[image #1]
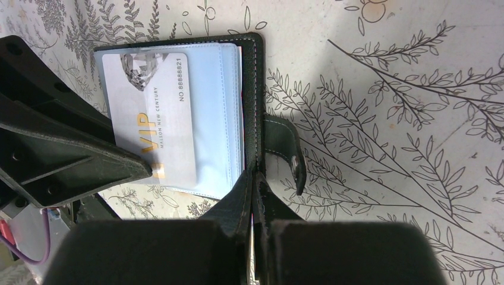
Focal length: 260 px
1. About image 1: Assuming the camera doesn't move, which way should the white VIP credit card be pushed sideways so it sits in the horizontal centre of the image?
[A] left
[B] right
B
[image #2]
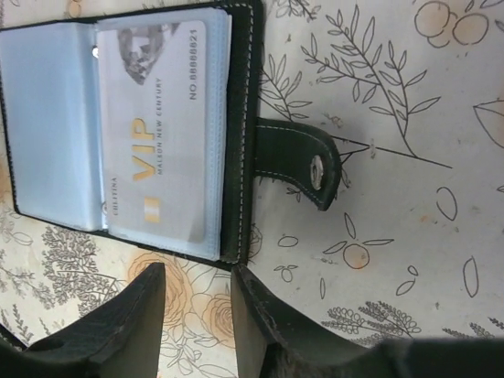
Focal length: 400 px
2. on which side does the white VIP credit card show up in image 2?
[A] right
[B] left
B
